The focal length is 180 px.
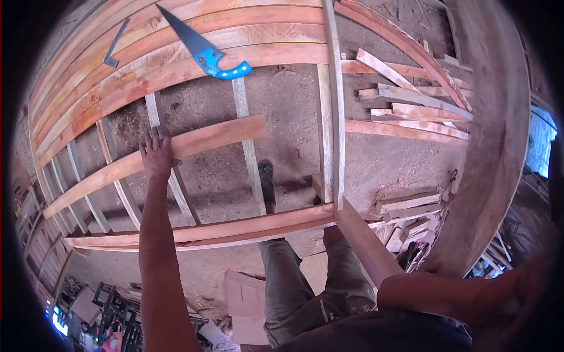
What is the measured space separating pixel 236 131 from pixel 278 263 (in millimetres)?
454

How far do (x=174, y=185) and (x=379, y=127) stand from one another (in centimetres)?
110.4

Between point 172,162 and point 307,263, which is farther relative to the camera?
point 307,263

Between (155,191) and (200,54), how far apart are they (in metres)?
0.396

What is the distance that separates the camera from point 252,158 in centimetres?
59.6

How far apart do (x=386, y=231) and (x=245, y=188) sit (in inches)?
48.70

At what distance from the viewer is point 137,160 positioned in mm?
461

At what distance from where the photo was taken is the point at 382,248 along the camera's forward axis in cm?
48.0

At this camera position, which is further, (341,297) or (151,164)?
(341,297)

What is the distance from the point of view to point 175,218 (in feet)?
3.160

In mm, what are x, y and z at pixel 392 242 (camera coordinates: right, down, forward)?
(979, 578, 1403)

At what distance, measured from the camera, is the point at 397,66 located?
2.521 ft

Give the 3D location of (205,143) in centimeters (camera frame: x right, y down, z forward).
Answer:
(-25.0, -11.2, 50.5)

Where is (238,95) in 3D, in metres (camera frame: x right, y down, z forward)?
(-0.150, -0.261, 0.494)

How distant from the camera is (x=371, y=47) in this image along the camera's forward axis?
724 mm

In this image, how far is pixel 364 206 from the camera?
124.1 centimetres

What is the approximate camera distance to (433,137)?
1082 millimetres

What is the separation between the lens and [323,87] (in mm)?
531

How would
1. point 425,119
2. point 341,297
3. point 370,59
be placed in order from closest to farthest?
point 341,297, point 370,59, point 425,119

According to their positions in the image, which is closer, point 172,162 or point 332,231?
point 172,162

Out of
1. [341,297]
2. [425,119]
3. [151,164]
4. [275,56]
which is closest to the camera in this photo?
[151,164]

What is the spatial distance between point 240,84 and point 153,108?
0.306m

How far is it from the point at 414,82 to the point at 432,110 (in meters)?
0.279
